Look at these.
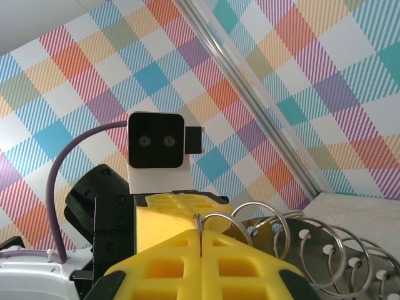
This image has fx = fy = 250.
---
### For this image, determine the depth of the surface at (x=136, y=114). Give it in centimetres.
17.5

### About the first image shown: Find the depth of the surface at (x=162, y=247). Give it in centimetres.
7.7

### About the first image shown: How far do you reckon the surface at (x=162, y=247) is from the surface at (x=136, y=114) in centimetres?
11.8

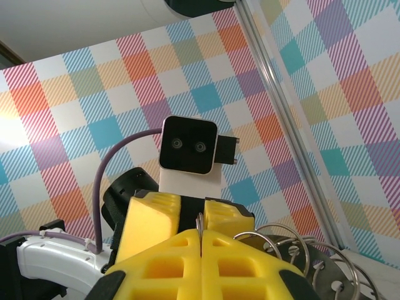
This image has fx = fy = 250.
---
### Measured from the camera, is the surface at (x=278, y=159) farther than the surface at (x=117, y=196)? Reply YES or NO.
YES

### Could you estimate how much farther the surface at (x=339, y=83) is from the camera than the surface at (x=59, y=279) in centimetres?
30.7

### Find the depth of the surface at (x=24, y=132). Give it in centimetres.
73.3

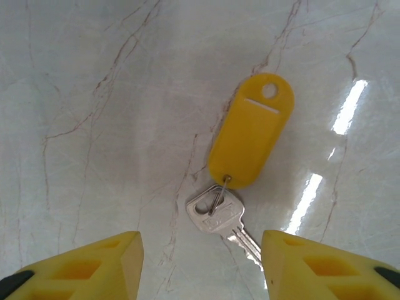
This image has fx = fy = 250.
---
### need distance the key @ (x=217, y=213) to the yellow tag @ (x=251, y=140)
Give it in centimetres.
3.7

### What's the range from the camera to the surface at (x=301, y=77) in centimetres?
9.2

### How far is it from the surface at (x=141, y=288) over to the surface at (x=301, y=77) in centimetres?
13.0

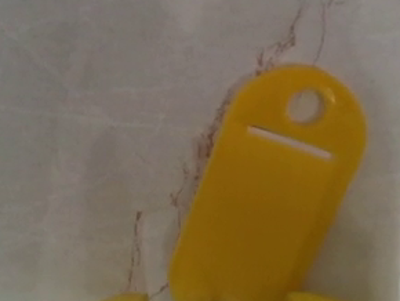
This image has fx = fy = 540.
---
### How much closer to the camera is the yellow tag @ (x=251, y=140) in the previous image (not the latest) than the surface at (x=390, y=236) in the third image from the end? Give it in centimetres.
55.5

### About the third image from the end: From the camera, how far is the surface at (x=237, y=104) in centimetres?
86.1

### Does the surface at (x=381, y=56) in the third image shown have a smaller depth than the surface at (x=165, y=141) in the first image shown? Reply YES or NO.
YES

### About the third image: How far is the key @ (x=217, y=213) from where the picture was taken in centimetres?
11.2

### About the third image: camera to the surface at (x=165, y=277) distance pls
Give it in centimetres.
12.7

